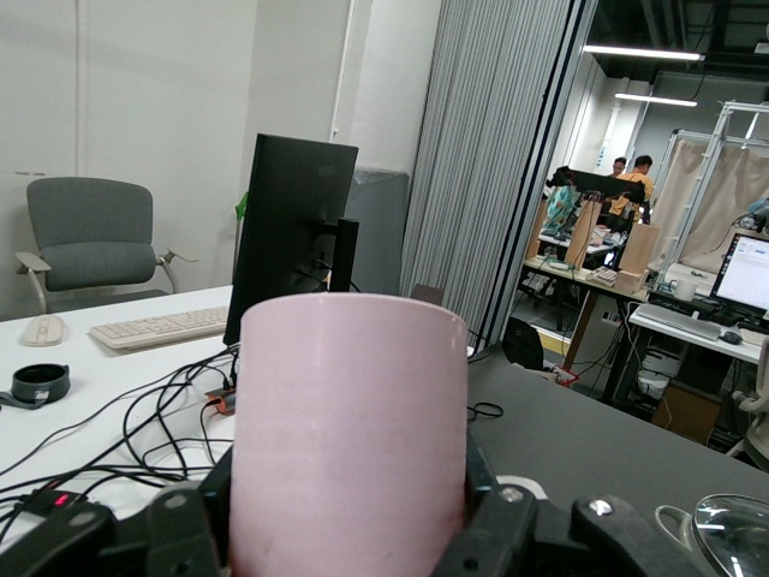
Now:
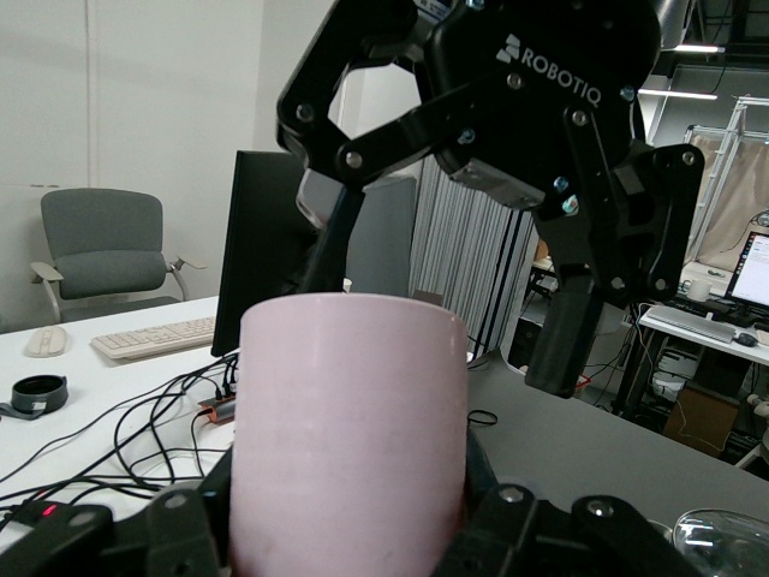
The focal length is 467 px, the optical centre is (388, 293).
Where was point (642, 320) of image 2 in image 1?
[631, 318]
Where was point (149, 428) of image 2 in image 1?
[156, 418]
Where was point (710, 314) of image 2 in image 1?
[696, 313]
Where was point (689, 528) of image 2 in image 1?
[710, 512]
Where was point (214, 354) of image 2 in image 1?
[226, 341]
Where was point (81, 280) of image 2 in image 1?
[67, 271]
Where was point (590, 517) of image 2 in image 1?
on the gripper
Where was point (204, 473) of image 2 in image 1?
[215, 463]
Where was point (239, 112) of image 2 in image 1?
[232, 104]
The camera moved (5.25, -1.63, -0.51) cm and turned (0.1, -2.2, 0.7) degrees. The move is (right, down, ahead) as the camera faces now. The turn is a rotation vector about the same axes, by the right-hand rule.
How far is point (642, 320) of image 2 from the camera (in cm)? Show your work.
Match in image 1: (631, 318)
Lens distortion: small
Corrected for the turn = (631, 318) rotated by (-0.1, 2.2, -0.7) degrees = (655, 316)
Disparity in x = 655 - 642 = 13 px
Pixels from centre = 655 - 388 = 267 px
Depth = (focal length * move right - pixels from centre * move ahead) / disparity = (467 * 5.25 - 267 * (-0.51)) / 13 = (2451.75 - (-136.17)) / 13 = 2587.92 / 13 = 199.1 cm
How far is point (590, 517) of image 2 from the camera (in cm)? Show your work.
Match in image 1: it moves with the camera, so can't triangulate
Depth by eye ≈ 10.3 cm
